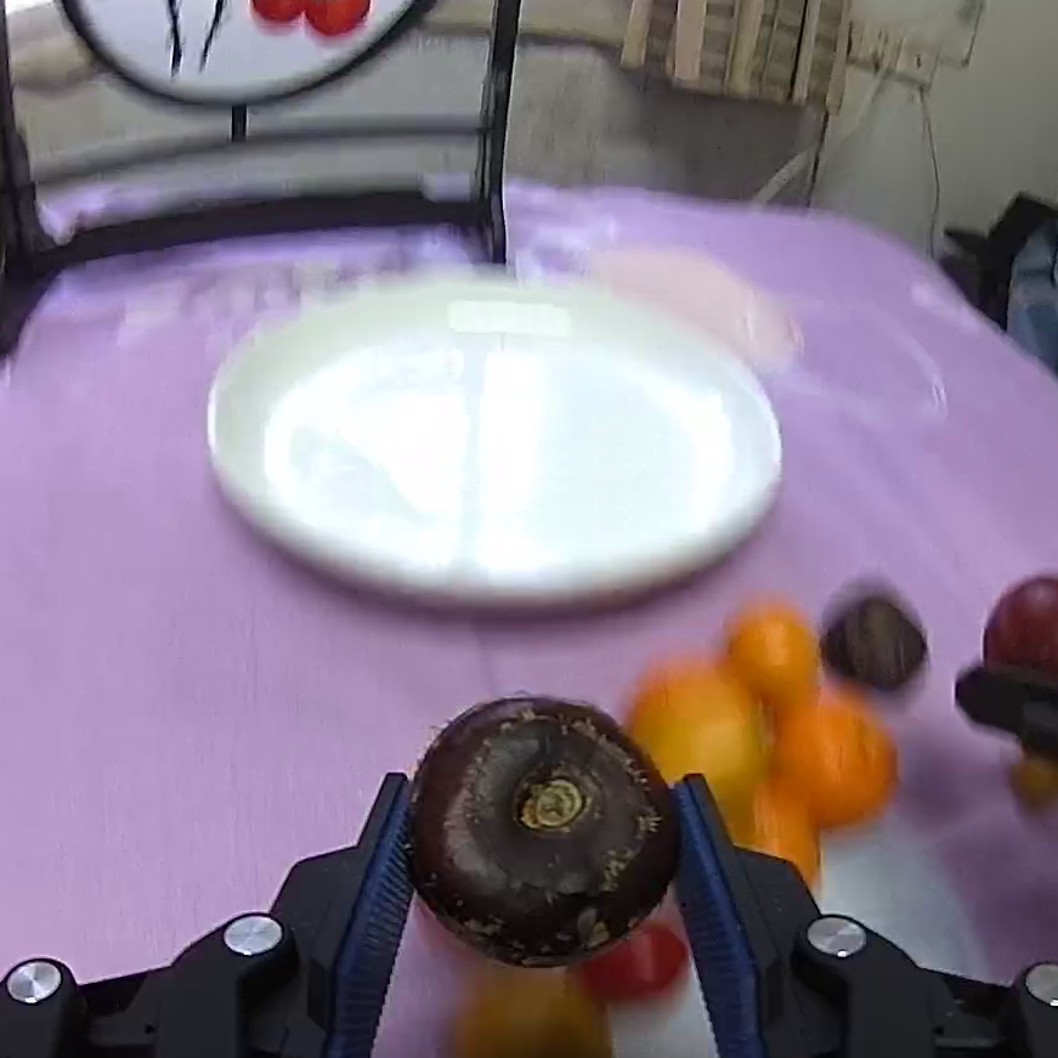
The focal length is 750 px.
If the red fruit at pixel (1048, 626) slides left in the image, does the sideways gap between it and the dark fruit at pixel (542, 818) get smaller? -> yes
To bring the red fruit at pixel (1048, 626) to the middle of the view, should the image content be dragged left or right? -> left
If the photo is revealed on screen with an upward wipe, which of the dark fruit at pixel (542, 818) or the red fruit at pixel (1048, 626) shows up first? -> the dark fruit
